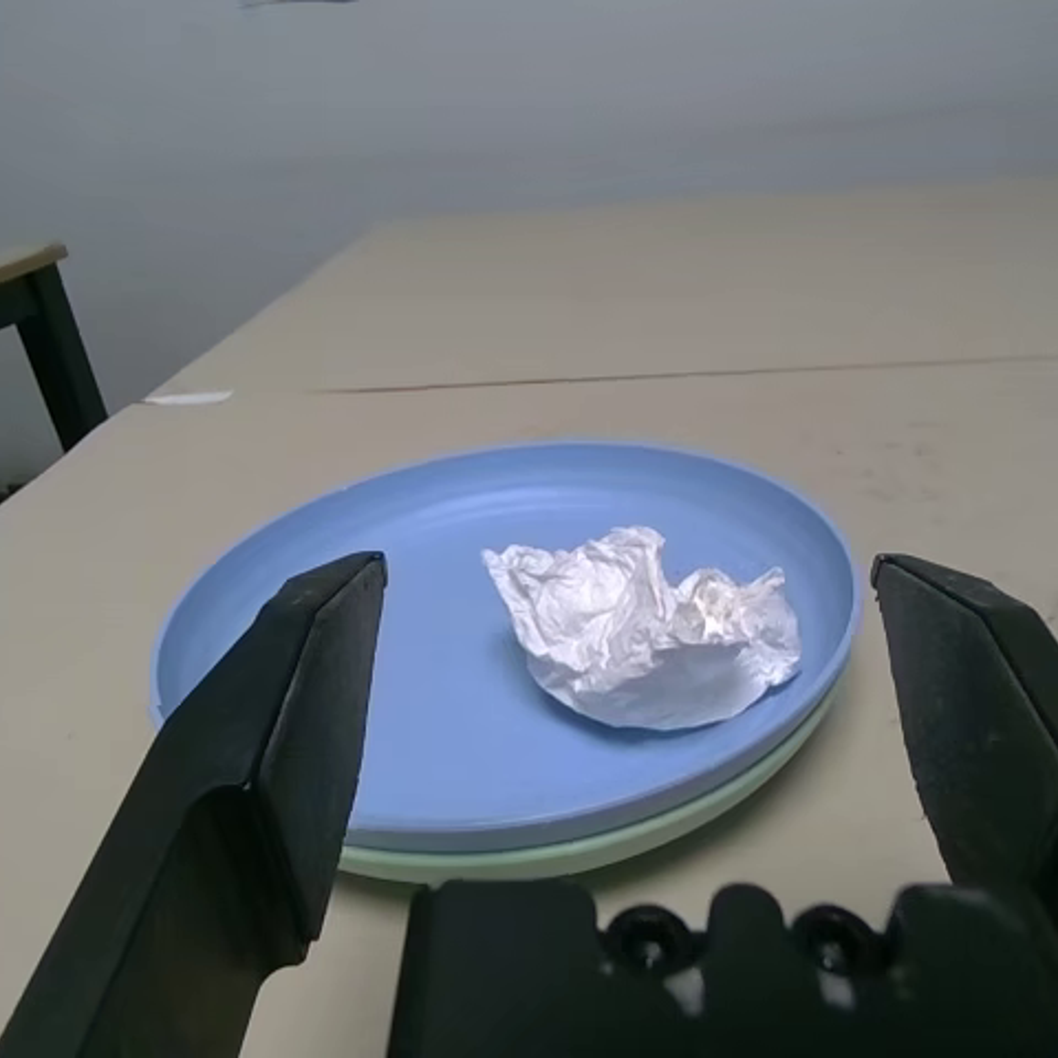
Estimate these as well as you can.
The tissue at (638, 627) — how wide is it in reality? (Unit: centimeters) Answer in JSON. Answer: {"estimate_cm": 6.5}
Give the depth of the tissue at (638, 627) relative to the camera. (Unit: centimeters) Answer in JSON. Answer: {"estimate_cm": 20.1}
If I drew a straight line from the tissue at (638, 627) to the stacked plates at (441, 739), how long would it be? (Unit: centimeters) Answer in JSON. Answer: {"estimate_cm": 6.5}
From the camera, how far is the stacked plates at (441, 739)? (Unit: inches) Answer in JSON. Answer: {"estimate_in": 8.9}
